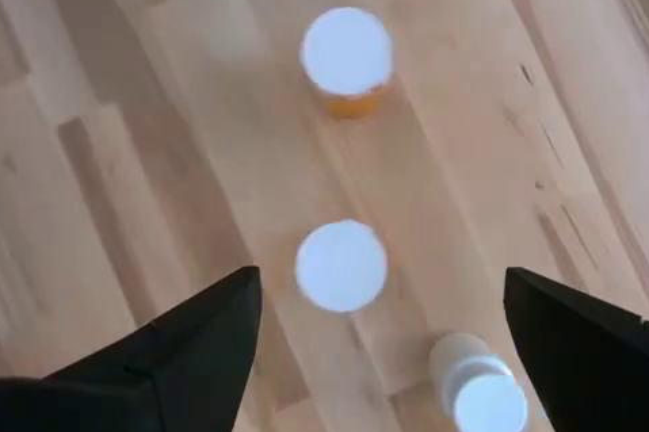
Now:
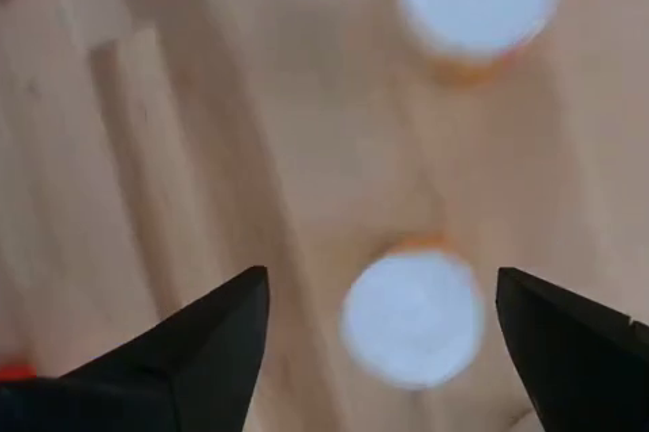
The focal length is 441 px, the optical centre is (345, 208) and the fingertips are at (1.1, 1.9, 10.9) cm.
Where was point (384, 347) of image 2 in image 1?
[323, 287]
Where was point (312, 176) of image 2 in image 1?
[256, 199]
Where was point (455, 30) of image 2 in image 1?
[341, 81]
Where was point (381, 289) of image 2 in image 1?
[318, 248]
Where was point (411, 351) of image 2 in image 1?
[342, 283]
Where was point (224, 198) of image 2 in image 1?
[189, 227]
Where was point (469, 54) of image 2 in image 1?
[353, 96]
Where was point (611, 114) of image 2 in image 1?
[450, 125]
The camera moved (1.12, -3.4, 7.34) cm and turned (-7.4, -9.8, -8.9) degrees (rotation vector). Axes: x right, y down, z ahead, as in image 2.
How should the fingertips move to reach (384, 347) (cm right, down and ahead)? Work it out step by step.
In image 1: (323, 287)
Lens distortion: small
Without the rotation = (323, 287) rotated by (7.4, 9.8, 8.9) degrees = (391, 231)
Parallax in y = 231 - 347 = -116 px
Pixels from centre = 231 - 208 = 23 px
Depth = (focal length * move down - pixels from centre * move ahead) / parallax = (441 * (-3.4) - 23 * 7.34) / (-116) = (-1499.4 - 168.82) / (-116) = -1668.22 / (-116) = 14.4 cm
Right of the camera = (x - centre x) * depth / focal length = (384 - 345) * 14.4 / 441 = 1.3 cm
Down from the camera = (y - centre y) * depth / focal length = (347 - 208) * 14.4 / 441 = 4.5 cm
From the fingertips = (right, down, depth) - fingertips = (1.3, 4.5, 14.4) - (1.1, 1.9, 10.9) = (0.2, 2.6, 3.5) cm
Between the fingers? no
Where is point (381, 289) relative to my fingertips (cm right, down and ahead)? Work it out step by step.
In image 1: (318, 248)
Lens distortion: small
Without the rotation = (318, 248) rotated by (7.4, 9.8, 8.9) degrees = (392, 192)
Parallax in y = 192 - 289 = -97 px
Pixels from centre = 192 - 208 = -16 px
Depth = (focal length * move down - pixels from centre * move ahead) / parallax = (441 * (-3.4) - (-16) * 7.34) / (-97) = (-1499.4 - (-117.44)) / (-97) = -1381.96 / (-97) = 14.2 cm
Right of the camera = (x - centre x) * depth / focal length = (381 - 345) * 14.2 / 441 = 1.2 cm
Down from the camera = (y - centre y) * depth / focal length = (289 - 208) * 14.2 / 441 = 2.6 cm
From the fingertips = (right, down, depth) - fingertips = (1.2, 2.6, 14.2) - (1.1, 1.9, 10.9) = (0.1, 0.7, 3.3) cm
Between the fingers? no
